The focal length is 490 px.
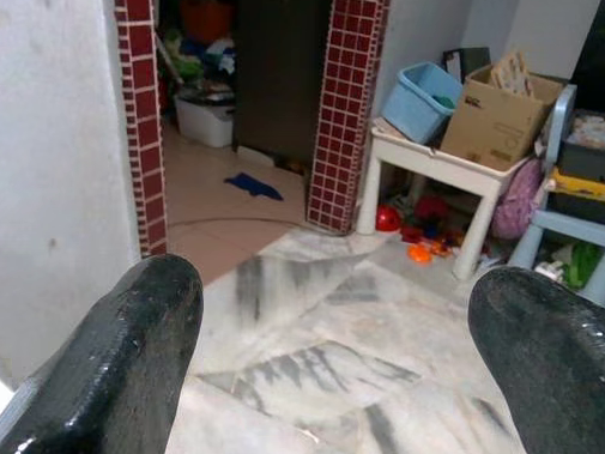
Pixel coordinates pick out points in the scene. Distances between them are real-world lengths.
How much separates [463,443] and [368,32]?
3.820 feet

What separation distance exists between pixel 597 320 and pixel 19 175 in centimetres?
80.8

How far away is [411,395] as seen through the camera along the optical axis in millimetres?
1188

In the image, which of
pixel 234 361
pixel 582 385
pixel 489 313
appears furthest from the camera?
pixel 234 361

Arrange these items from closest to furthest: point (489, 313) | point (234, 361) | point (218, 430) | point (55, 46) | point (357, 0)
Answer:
1. point (489, 313)
2. point (55, 46)
3. point (218, 430)
4. point (234, 361)
5. point (357, 0)

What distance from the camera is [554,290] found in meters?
0.084

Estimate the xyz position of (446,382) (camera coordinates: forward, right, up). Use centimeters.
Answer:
(124.0, 37.0, -40.2)

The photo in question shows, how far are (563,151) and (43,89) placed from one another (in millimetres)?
1346

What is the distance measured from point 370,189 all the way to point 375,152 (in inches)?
5.45

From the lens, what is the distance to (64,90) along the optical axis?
0.745 meters

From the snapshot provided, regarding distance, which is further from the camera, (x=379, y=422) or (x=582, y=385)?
(x=379, y=422)

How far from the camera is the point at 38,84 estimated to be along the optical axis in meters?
0.713

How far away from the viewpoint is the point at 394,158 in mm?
1658

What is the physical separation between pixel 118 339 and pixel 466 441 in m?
1.200

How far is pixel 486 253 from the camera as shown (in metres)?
1.753

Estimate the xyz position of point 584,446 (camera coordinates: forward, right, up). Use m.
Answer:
(0.067, 0.040, -0.031)

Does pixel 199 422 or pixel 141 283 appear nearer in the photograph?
pixel 141 283

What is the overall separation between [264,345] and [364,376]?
0.273 m

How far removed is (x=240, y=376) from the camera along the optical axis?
3.859ft

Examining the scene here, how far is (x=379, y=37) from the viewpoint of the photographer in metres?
1.501

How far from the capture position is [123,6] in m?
0.756

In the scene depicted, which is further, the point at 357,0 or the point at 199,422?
the point at 357,0

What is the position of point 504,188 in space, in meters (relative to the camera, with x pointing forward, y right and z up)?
(1.523, 0.633, 0.119)
